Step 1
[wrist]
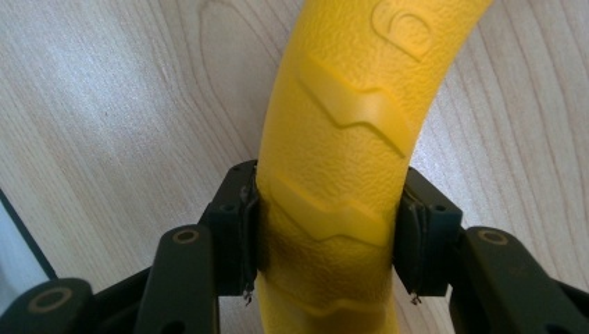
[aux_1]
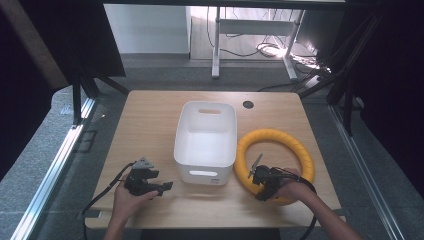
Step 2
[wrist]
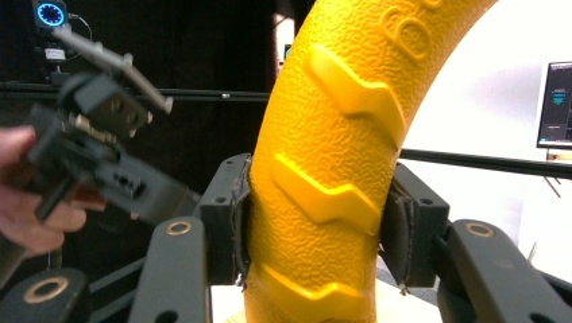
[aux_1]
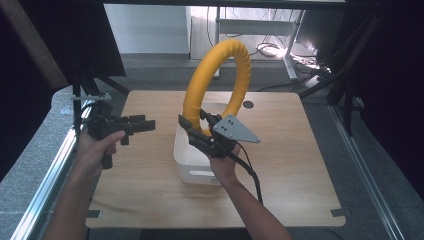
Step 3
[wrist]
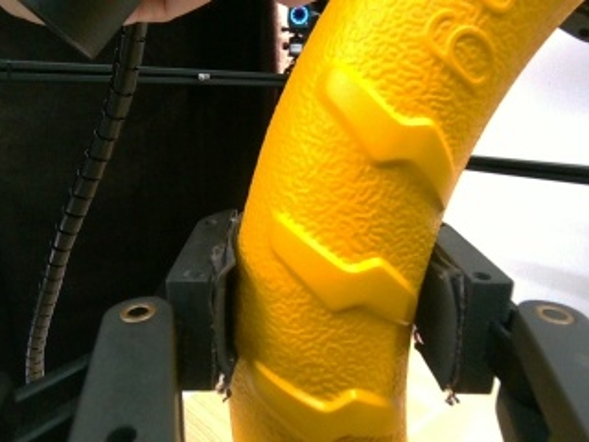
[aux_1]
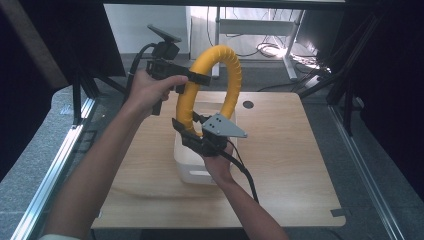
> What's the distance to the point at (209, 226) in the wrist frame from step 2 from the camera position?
7.5 cm
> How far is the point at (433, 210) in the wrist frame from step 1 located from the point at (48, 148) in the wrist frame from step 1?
12.6 cm
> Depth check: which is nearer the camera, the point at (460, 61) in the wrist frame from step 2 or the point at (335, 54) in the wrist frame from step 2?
the point at (335, 54) in the wrist frame from step 2
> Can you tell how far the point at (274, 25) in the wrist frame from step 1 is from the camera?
9.9 cm
